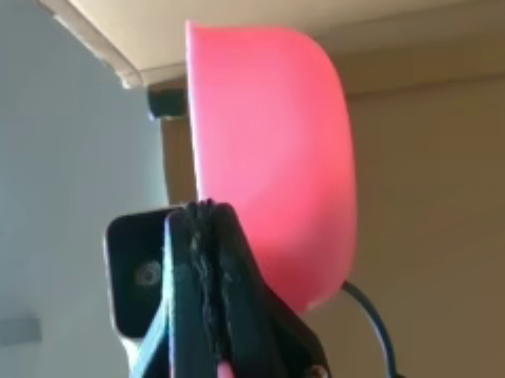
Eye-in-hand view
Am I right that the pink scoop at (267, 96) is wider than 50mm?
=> no
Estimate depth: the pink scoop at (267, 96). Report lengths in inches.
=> Its depth is about 5.5in.
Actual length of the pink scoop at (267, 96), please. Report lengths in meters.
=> 0.060m or so.
